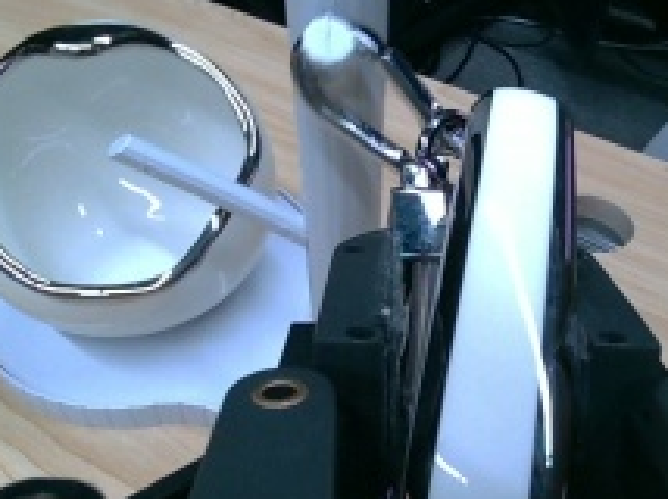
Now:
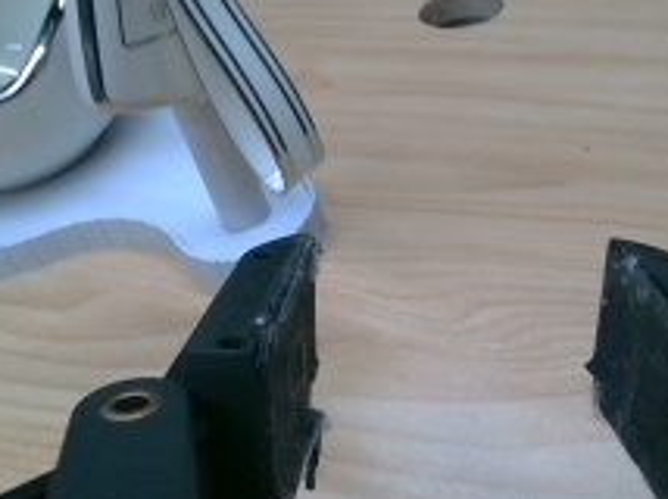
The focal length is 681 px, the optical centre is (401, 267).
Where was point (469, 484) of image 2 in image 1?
out of view
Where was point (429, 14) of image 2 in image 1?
hidden
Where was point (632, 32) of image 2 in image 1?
out of view
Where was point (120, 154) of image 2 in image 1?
[232, 317]
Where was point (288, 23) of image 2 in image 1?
hidden
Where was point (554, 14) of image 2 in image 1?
out of view
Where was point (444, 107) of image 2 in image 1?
hidden
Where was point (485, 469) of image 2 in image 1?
out of view
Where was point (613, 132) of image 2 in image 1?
out of view
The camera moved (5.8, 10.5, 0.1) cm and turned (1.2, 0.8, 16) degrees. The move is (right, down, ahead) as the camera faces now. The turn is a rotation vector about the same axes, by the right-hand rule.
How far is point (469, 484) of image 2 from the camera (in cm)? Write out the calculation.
Match in image 1: out of view, so can't triangulate
Depth by eye ≈ 18.7 cm
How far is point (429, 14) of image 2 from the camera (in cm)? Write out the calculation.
Match in image 1: hidden, so can't triangulate
Depth by eye ≈ 40.7 cm
